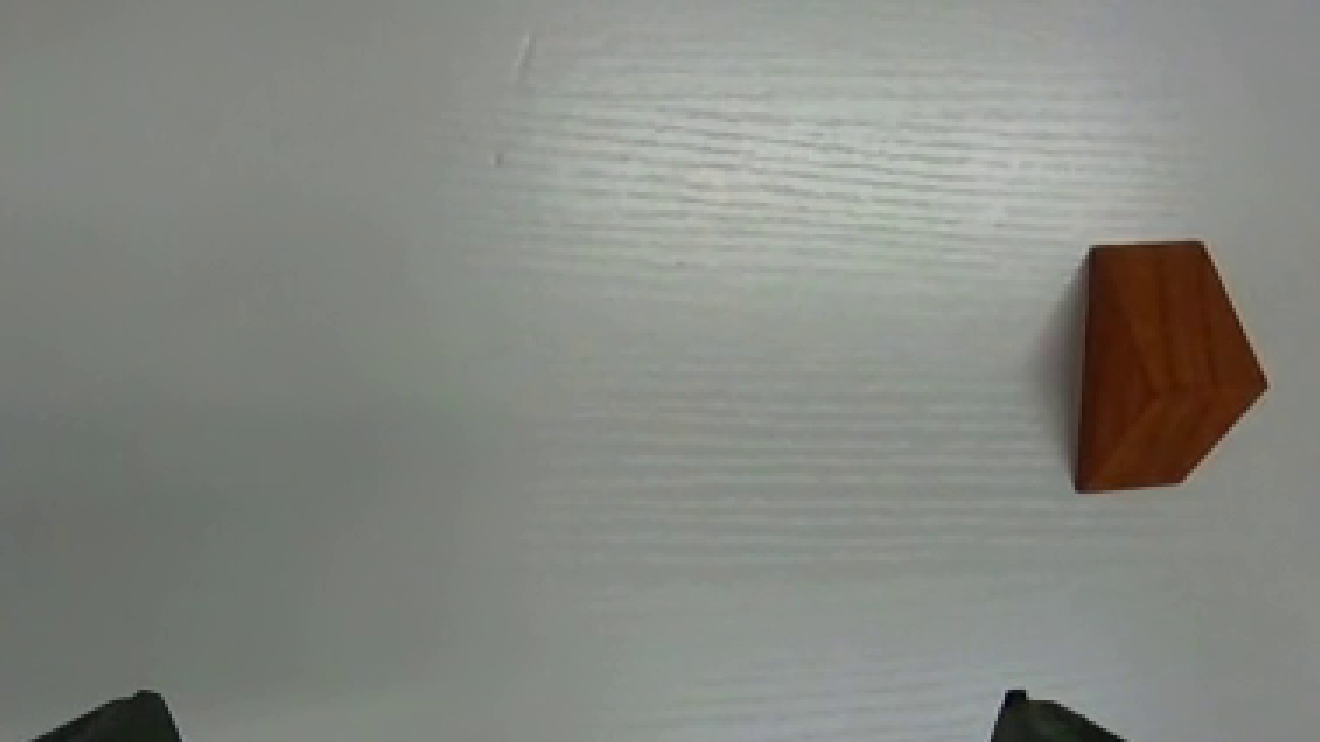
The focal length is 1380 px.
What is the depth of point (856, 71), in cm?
28.9
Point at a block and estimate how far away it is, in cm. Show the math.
Pixel: (1167, 379)
Edge pixels: (1167, 483), (1183, 242)
Apparent size = sqrt((1183 - 1167)**2 + (483 - 242)**2) = 242 px
Physical size ~ 5.6 cm
Depth = focal length * physical size / apparent size = 1380 * 5.6 / 242 = 31.9 cm
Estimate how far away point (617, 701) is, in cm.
31.8
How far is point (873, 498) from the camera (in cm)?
31.8
